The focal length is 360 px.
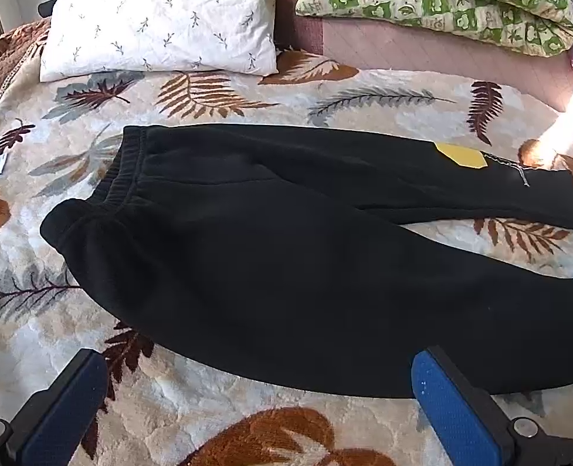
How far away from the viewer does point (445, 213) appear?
31.4 cm

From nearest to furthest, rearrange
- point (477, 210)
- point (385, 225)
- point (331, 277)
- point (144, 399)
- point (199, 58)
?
point (144, 399) < point (331, 277) < point (385, 225) < point (477, 210) < point (199, 58)

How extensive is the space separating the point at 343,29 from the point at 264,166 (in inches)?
14.30

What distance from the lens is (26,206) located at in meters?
0.30

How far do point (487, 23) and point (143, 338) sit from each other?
23.87 inches

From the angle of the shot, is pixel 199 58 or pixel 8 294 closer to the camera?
pixel 8 294

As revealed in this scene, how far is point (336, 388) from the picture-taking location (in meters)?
0.20

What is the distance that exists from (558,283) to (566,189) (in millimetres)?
164

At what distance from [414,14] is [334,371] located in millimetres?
508

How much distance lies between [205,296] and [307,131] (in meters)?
0.23

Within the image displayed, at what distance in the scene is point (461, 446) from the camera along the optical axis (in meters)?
0.07

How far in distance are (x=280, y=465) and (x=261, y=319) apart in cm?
9.3

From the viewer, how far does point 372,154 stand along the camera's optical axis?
1.191ft

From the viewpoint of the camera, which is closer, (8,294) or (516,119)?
(8,294)

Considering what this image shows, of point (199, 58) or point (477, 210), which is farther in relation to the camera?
point (199, 58)

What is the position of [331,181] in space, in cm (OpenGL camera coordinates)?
(4.0, 4.6, -32.0)

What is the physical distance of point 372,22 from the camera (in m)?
0.51

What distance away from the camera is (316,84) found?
0.49m

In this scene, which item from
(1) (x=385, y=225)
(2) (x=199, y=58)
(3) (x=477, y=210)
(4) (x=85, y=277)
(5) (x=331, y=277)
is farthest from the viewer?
(2) (x=199, y=58)

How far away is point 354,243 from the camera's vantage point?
10.48 inches

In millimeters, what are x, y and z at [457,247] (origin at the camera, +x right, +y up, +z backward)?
(150, -12, -292)

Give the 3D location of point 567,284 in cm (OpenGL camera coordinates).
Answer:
(26.1, -4.4, -25.6)

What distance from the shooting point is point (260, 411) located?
190mm
